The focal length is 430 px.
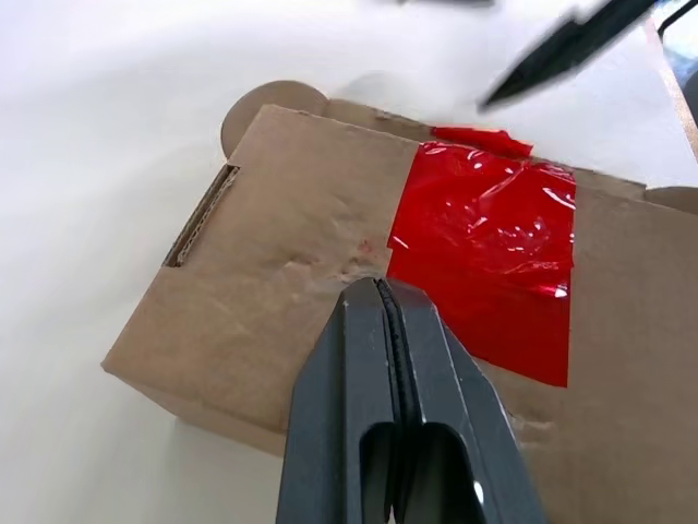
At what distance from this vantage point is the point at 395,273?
0.351 ft

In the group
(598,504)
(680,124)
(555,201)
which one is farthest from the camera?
(680,124)

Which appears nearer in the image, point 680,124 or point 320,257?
point 320,257

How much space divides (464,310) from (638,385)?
0.135 feet

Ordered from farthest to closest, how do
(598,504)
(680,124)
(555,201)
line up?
1. (680,124)
2. (555,201)
3. (598,504)

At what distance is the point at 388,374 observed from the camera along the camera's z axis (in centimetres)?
6.3

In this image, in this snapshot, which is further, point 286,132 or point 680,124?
point 680,124

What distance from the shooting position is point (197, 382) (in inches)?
3.61

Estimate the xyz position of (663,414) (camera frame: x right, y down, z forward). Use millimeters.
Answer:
(68, 32, 91)

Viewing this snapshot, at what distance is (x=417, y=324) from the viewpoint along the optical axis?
7.2 centimetres

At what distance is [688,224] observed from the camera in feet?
0.374

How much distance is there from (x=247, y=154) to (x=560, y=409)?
0.103m

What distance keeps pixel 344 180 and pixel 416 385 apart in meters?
0.072

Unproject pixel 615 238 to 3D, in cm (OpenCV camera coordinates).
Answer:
(7.1, -0.7, 11.3)

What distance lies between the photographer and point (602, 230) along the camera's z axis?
0.114 m

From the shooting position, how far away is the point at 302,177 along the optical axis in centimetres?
12.0

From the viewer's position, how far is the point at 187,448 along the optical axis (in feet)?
0.398

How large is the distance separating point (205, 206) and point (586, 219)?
0.102m

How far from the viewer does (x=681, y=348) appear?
3.89 inches

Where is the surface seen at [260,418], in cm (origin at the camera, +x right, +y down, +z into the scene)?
(-1.8, 3.2, 9.0)

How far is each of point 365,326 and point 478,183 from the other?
0.221 feet

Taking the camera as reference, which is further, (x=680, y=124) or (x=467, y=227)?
(x=680, y=124)
